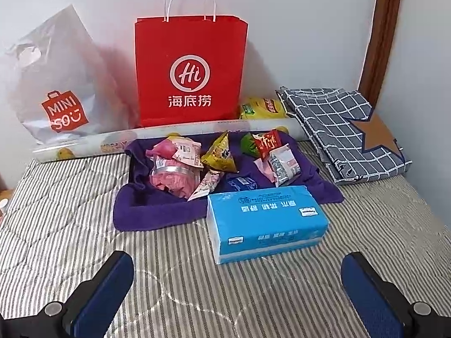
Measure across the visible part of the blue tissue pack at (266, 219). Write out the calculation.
True size ≈ 9.3 cm
Edge pixels: (261, 189), (272, 253)
Apparent size = √((272 − 261)² + (253 − 189)²) = 65 px
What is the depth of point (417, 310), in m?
0.061
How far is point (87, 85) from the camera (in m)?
0.424
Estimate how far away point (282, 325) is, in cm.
27.2
